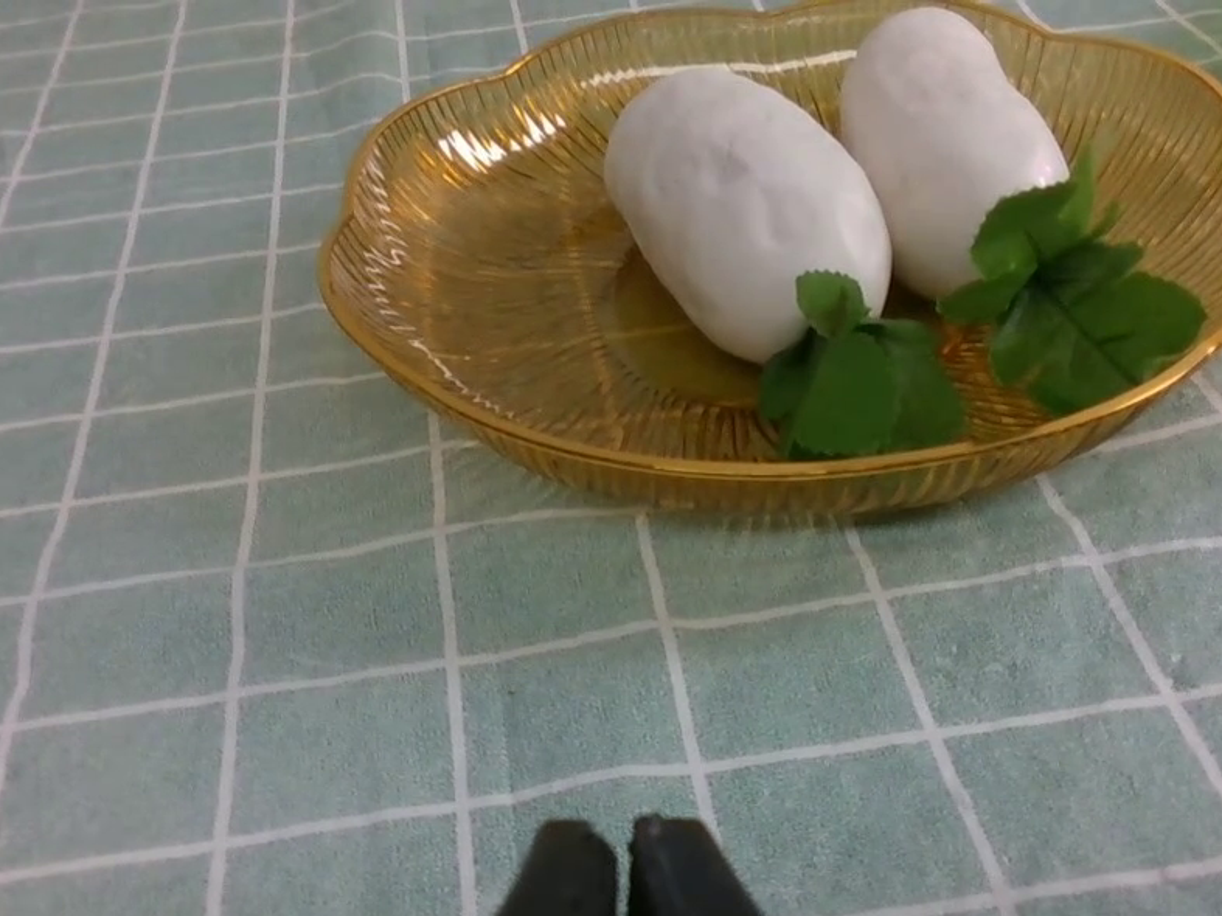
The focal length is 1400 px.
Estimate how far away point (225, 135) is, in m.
0.514
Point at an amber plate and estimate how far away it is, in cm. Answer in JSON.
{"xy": [491, 289], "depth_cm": 41.0}
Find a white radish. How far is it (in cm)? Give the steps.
Position in the image: (746, 204)
Opposite edges: (657, 274), (840, 145)
Apparent span = √((840 - 657)² + (274 - 145)²) = 224 px
Actual span ≈ 5.6 cm
Depth = focal length × actual span / apparent span = 1400 × 5.6 / 224 = 35.0 cm
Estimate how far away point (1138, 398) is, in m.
0.289
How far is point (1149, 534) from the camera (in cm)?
31.0
